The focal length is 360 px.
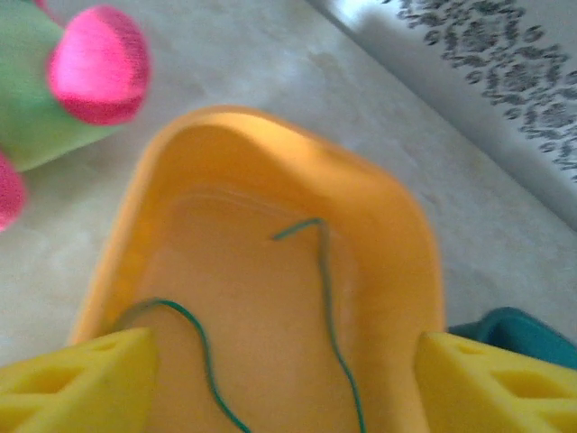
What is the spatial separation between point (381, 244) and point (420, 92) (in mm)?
231

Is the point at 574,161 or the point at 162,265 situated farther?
the point at 574,161

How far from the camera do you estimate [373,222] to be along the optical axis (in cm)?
21.7

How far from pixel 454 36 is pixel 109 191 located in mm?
329

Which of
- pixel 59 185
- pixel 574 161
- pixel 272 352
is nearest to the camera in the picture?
pixel 59 185

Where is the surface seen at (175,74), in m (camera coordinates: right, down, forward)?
(-0.072, -0.097, 0.235)

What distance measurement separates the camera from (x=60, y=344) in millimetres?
159

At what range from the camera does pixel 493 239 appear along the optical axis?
1.138 feet

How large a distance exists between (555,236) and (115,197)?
463mm

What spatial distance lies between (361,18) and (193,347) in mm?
332

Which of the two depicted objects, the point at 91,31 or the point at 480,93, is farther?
the point at 480,93

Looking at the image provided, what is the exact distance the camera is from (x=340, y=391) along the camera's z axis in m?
0.210

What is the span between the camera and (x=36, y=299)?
16.0 cm

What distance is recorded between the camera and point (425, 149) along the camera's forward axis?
34.2cm

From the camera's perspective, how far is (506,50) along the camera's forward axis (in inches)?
12.71

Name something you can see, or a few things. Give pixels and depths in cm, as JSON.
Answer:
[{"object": "orange tray", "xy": [271, 135], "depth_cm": 17.9}, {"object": "blue-green tray", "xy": [514, 329], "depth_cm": 22.4}, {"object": "pale table", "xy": [271, 54], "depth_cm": 28.5}, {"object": "green toy", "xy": [36, 108], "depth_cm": 13.3}]

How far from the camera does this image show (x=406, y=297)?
0.203 m

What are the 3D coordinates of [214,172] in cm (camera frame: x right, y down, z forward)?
(-3.8, -2.6, 19.8)
